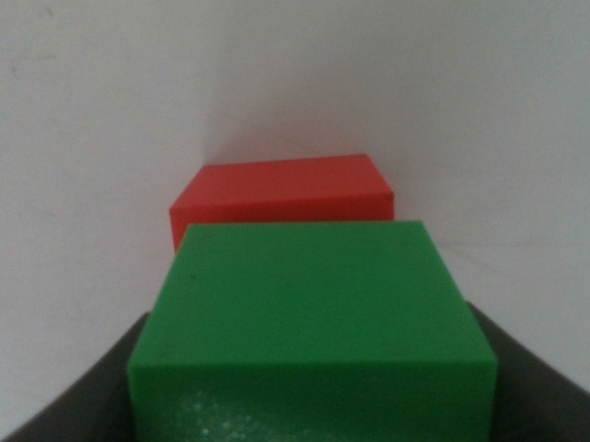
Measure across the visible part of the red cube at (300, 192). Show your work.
Physical size ≈ 5.5 cm
Opposite edges: (169, 211), (384, 180)
Apparent size = √((384 - 169)² + (211 - 180)²) = 217 px
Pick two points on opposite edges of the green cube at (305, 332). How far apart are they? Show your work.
Physical size ≈ 5.4 cm
Opposite edges: (141, 332), (482, 332)
Apparent size = 482 - 141 = 341 px
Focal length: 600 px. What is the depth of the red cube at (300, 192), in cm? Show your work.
Distance from the camera = focal length · physical size / apparent size = 600 · 5.5 / 217 = 15.2 cm
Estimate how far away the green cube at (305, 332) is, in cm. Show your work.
Distance from the camera = focal length · physical size / apparent size = 600 · 5.4 / 341 = 9.5 cm
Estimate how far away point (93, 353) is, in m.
0.193
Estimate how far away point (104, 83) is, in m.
0.176
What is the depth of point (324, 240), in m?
0.132
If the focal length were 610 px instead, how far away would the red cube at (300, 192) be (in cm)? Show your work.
Distance from the camera = focal length · physical size / apparent size = 610 · 5.5 / 217 = 15.5 cm
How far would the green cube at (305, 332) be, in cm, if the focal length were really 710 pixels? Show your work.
Distance from the camera = focal length · physical size / apparent size = 710 · 5.4 / 341 = 11.2 cm
